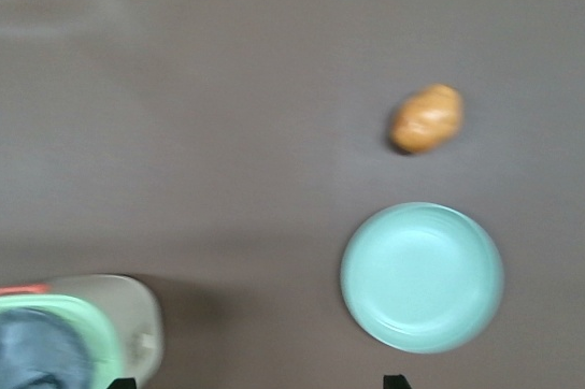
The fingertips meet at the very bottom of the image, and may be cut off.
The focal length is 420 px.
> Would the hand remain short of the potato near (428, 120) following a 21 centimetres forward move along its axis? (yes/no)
yes
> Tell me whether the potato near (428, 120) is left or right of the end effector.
right
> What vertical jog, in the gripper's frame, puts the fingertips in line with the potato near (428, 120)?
up 13.9 centimetres
